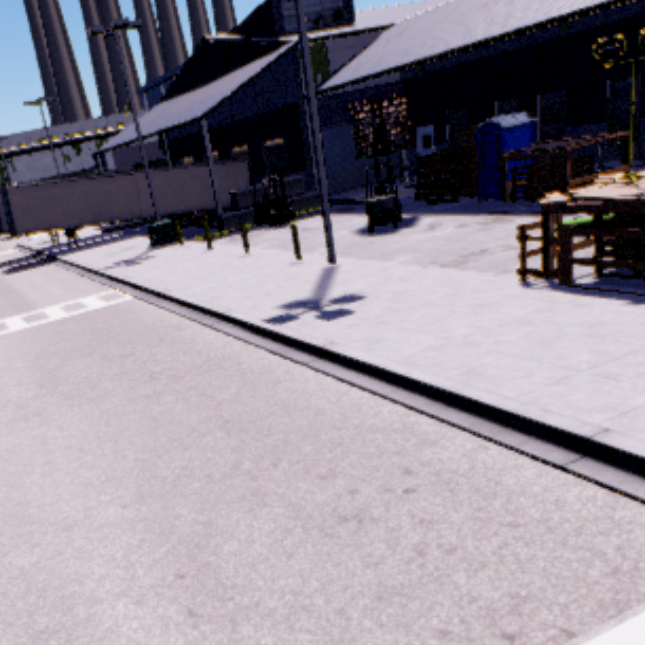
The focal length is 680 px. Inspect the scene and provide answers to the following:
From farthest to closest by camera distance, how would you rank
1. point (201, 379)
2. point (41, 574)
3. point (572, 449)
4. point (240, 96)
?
1. point (240, 96)
2. point (201, 379)
3. point (572, 449)
4. point (41, 574)

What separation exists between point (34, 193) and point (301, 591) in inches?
1508

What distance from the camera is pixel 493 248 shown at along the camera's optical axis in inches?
801

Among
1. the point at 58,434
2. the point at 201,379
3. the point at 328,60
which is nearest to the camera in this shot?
the point at 58,434

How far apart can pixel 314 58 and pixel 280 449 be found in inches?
1276

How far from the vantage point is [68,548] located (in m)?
7.61

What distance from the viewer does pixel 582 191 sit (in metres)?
15.1

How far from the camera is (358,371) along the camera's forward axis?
12214mm

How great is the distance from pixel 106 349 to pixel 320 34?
2734cm

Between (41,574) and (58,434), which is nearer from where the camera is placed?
(41,574)

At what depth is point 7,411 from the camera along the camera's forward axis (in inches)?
522

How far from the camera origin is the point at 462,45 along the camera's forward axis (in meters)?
28.4

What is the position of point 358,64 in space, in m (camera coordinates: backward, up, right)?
(-36.86, 12.24, 1.38)

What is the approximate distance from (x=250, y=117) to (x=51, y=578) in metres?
40.3

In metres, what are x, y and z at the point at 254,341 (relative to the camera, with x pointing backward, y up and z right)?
(-15.18, -0.49, -1.57)

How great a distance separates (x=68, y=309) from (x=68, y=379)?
9.26 meters

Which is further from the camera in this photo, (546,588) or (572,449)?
(572,449)

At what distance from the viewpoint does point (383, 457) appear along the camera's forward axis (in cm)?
894

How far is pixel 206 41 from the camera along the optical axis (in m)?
47.1

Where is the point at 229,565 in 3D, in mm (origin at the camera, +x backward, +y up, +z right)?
(-6889, -2619, -1002)

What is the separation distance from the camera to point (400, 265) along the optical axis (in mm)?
19531

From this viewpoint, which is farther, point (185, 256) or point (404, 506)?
point (185, 256)

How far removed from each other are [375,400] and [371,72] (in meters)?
25.6
